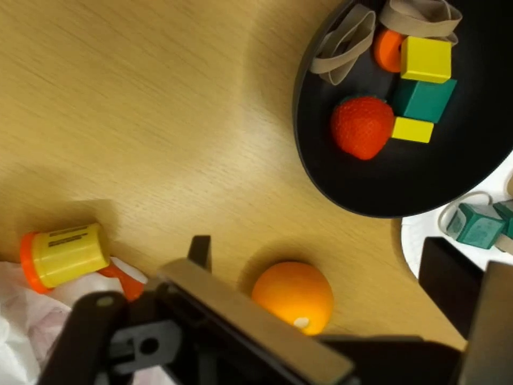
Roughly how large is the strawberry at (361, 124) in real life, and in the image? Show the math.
Actual size ≈ 4.4 cm
Opposite edges: (347, 152), (375, 98)
Size in pixels = √((375 − 347)² + (152 − 98)²) = 61 px
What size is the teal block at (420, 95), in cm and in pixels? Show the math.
Actual size ≈ 4.0 cm
Opposite edges: (395, 91), (447, 101)
Size in pixels = √((447 − 395)² + (101 − 91)²) = 53 px
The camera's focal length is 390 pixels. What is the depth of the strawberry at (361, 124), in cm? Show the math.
Distance from the camera = focal length × actual size ÷ size in pixels = 390 × 4.4 ÷ 61 = 28.1 cm
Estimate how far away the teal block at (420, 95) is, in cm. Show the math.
Distance from the camera = focal length × actual size ÷ size in pixels = 390 × 4.0 ÷ 53 = 29.4 cm
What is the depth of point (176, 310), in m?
0.103
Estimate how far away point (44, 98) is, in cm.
29.3
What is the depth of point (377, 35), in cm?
29.3
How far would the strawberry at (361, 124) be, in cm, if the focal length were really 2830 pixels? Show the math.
Distance from the camera = focal length × actual size ÷ size in pixels = 2830 × 4.4 ÷ 61 = 204.1 cm
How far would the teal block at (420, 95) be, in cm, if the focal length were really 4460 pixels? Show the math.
Distance from the camera = focal length × actual size ÷ size in pixels = 4460 × 4.0 ÷ 53 = 336.6 cm
